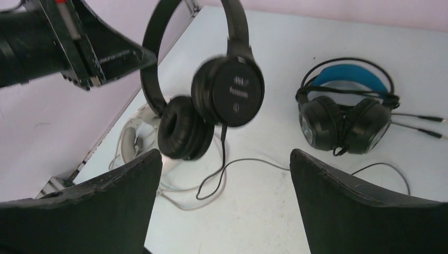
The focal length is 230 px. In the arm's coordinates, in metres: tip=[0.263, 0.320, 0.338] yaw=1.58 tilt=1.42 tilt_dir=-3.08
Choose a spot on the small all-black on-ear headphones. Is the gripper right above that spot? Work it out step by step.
Small all-black on-ear headphones: at (224, 101)
Where the gripper would land: (284, 220)
Gap right in the picture ≈ -0.007 m
Gap up in the picture ≈ 0.060 m
Picture right, in the arm's axes = (cos(yaw), sin(yaw)) = (cos(1.58), sin(1.58)) = (-0.009, 1.000)
Picture up, in the arm's axes = (-sin(yaw), cos(yaw)) = (-1.000, -0.009)
Move = gap right × picture right + gap up × picture up = -0.007 × (-0.009, 1.000) + 0.060 × (-1.000, -0.009) = (-0.060, -0.008) m
Target = tip + move = (0.263, 0.320) + (-0.060, -0.008) = (0.203, 0.312) m
Length of the move = √((-0.060)² + (-0.008)²) = 0.061 m
Lined up (within 0.02 m)? 0.061 ≥ 0.02, so no
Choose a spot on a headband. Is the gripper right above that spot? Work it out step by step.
Headband: at (165, 10)
Where the gripper would land: (284, 220)
Gap right in the picture ≈ -0.072 m
Gap up in the picture ≈ 0.189 m
Picture right, in the arm's axes = (cos(yaw), sin(yaw)) = (cos(1.58), sin(1.58)) = (-0.009, 1.000)
Picture up, in the arm's axes = (-sin(yaw), cos(yaw)) = (-1.000, -0.009)
Move = gap right × picture right + gap up × picture up = -0.072 × (-0.009, 1.000) + 0.189 × (-1.000, -0.009) = (-0.188, -0.074) m
Target = tip + move = (0.263, 0.320) + (-0.188, -0.074) = (0.075, 0.246) m
Length of the move = √((-0.188)² + (-0.074)²) = 0.202 m
Lined up (within 0.02 m)? 0.202 ≥ 0.02, so no
